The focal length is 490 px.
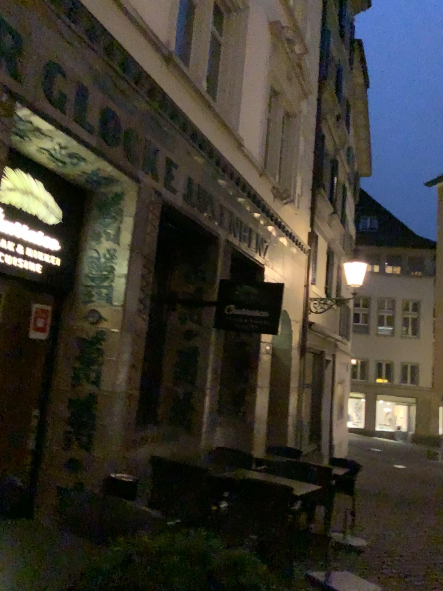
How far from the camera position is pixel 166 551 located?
1345mm

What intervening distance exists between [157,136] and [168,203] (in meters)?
0.65

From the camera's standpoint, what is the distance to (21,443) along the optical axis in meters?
4.40

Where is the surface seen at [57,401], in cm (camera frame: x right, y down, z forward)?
(-141, 97, 420)

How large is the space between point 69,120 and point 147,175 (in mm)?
1091

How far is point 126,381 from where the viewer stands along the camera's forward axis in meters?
4.20

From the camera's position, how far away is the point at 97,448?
4172 millimetres

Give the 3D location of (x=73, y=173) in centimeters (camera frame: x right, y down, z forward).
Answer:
(-118, -93, 393)

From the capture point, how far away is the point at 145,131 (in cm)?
454

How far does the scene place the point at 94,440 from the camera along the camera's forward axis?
416 cm

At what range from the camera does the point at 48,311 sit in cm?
437

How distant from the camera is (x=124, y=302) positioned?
4199mm

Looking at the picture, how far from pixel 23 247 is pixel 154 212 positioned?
1.35 metres

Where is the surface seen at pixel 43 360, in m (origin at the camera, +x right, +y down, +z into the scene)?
(-1.58, 0.64, 4.36)

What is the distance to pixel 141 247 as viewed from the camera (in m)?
4.43
